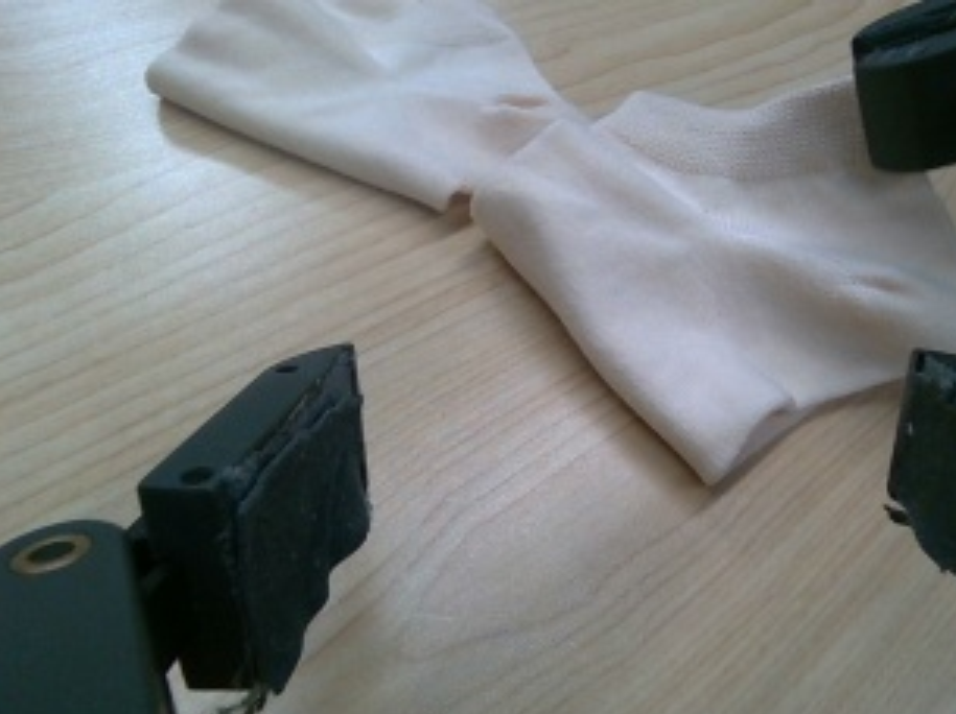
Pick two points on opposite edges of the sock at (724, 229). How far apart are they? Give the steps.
True size ≈ 9.0 cm
Endpoints: (626, 103), (851, 393)
Size in pixels = √((851 - 626)² + (393 - 103)²) = 367 px
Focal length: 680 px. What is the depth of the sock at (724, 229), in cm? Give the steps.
Distance = focal length × true size / size in pixels = 680 × 9.0 / 367 = 16.7 cm
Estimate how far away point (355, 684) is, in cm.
10.5
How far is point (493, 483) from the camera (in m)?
0.13
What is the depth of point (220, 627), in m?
0.07
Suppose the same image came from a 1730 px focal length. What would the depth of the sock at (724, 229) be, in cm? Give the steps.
Distance = focal length × true size / size in pixels = 1730 × 9.0 / 367 = 42.4 cm
